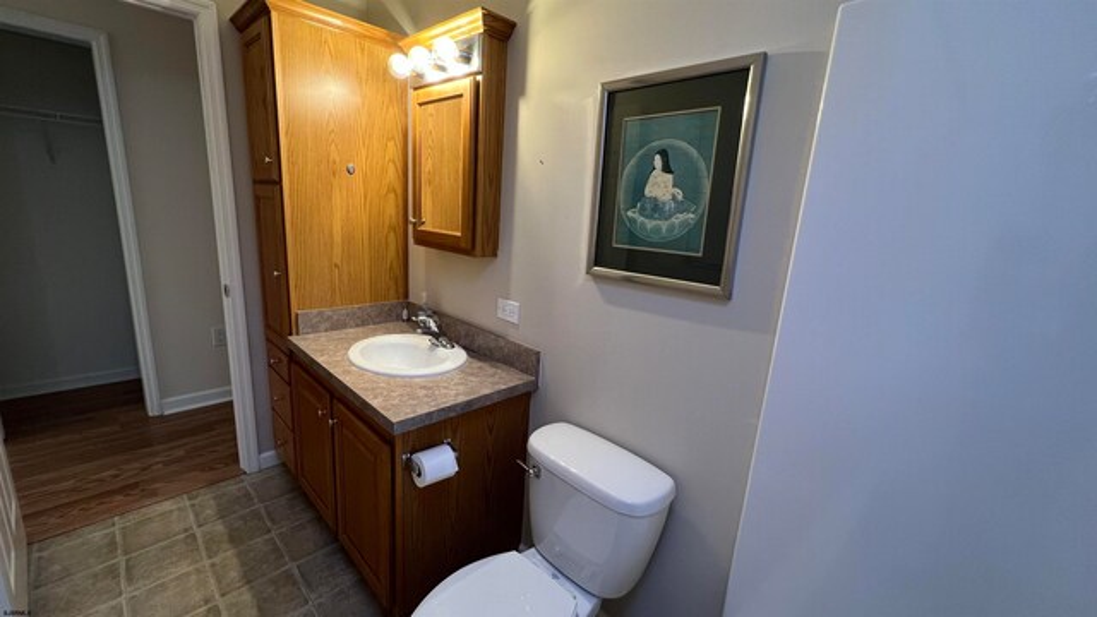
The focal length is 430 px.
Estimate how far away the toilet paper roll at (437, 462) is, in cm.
127.7
